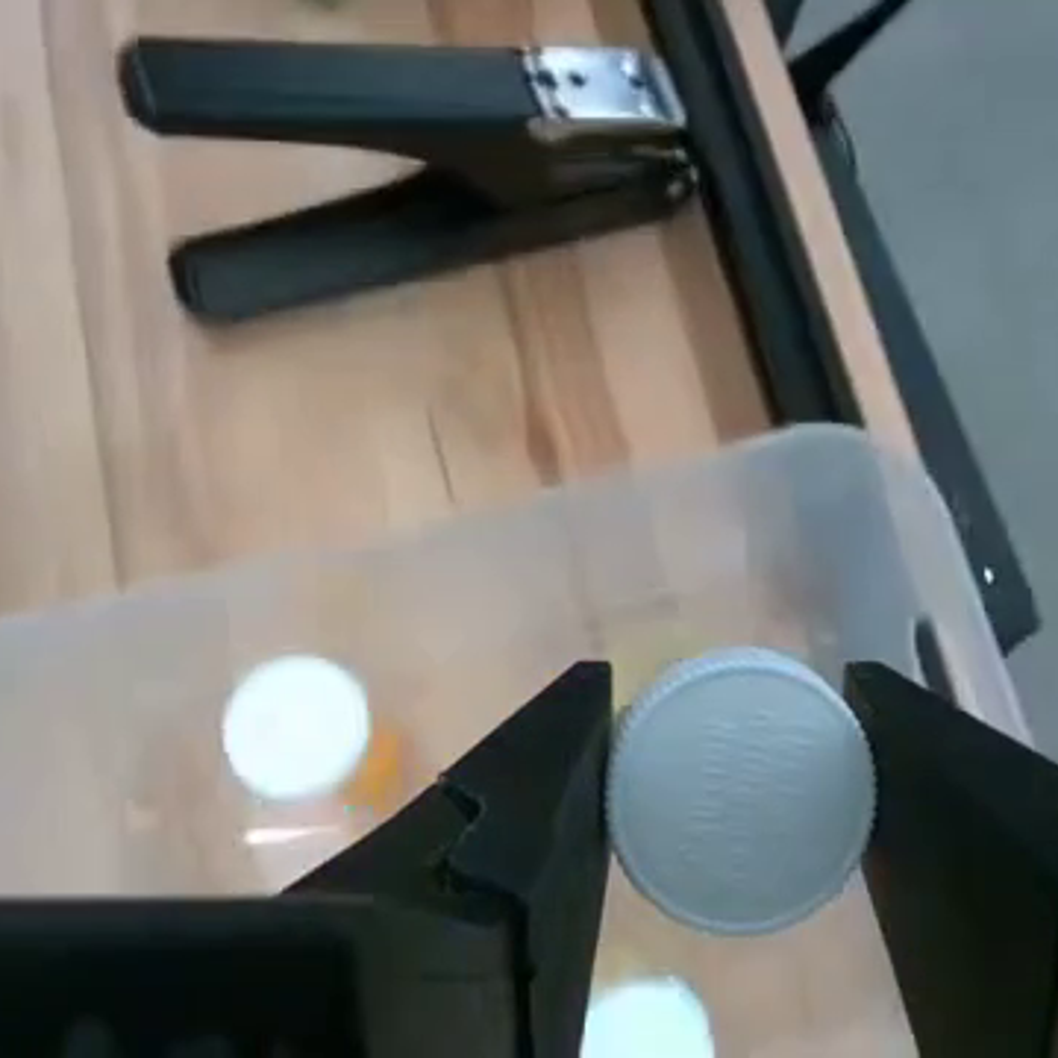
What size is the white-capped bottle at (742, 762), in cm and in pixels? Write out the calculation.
Real size ≈ 2.6 cm
Edge pixels: (742, 648), (742, 936)
Apparent size = 936 − 648 = 288 px
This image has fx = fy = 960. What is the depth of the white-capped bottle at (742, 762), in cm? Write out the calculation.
Depth = focal length × real size ÷ apparent size = 960 × 2.6 ÷ 288 = 8.7 cm
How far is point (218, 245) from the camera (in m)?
0.26
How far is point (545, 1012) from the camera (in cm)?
6.8
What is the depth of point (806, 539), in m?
0.26
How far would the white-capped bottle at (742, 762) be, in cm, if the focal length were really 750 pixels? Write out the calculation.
Depth = focal length × real size ÷ apparent size = 750 × 2.6 ÷ 288 = 6.8 cm
